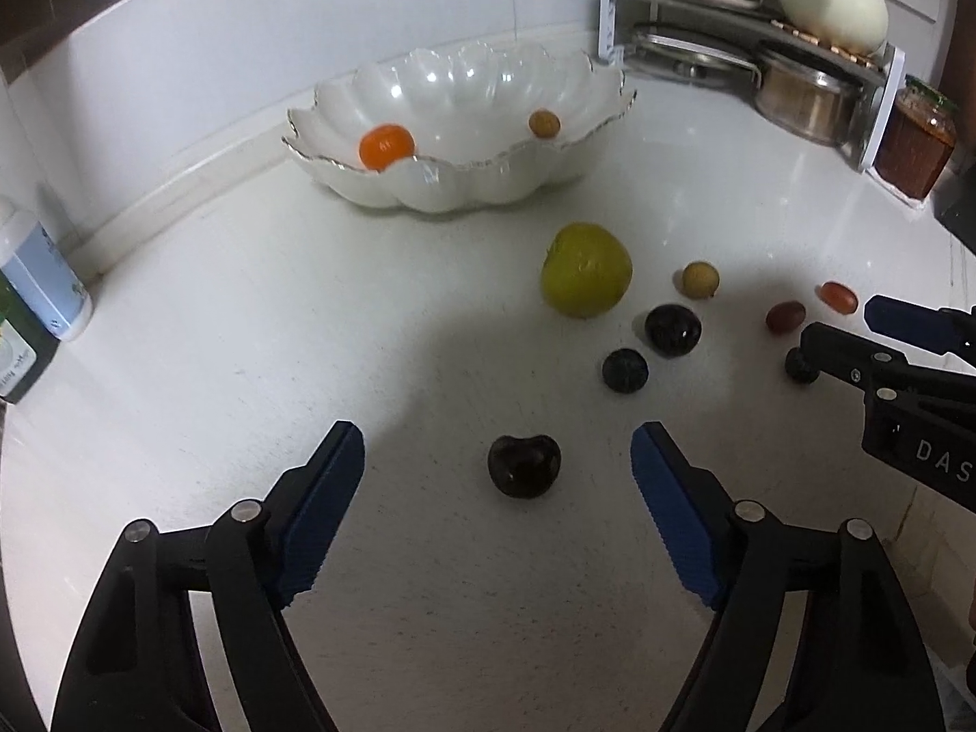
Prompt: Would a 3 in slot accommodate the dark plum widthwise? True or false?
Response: true

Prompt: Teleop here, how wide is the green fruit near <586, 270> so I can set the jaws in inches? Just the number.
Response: 1.7

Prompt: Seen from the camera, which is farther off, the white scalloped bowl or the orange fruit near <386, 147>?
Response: orange fruit

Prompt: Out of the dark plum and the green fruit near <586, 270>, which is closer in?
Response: dark plum

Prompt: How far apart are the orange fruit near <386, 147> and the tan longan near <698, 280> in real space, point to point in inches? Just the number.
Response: 9.5

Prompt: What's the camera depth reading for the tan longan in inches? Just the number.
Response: 8.5

